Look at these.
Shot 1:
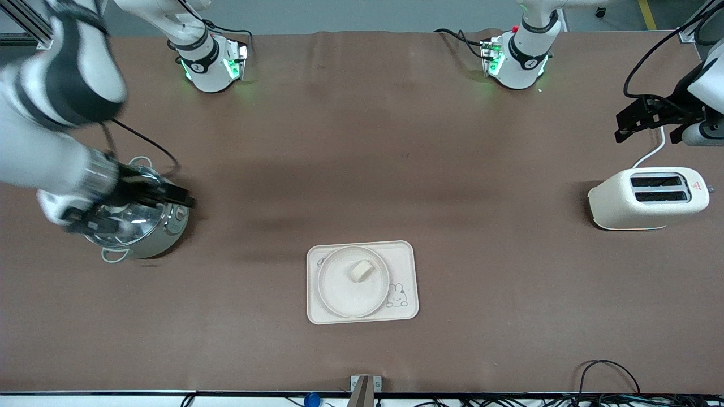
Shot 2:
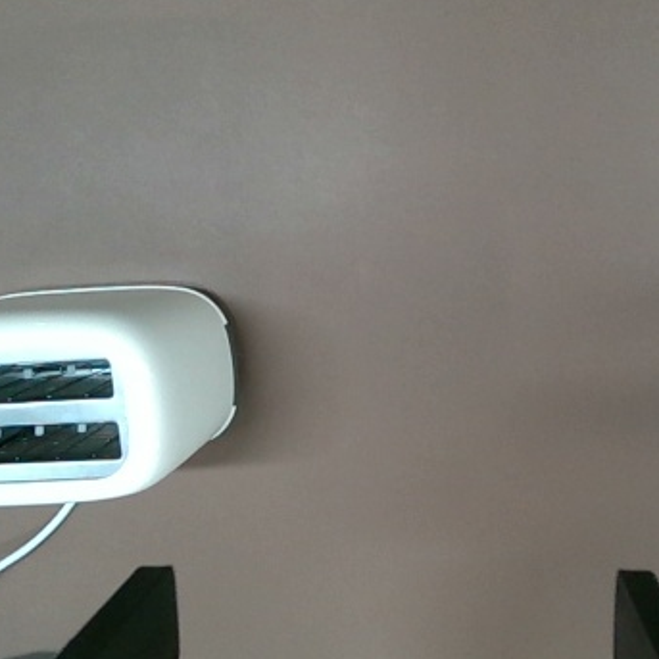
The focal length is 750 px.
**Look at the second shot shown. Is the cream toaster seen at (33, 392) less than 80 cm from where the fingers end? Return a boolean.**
True

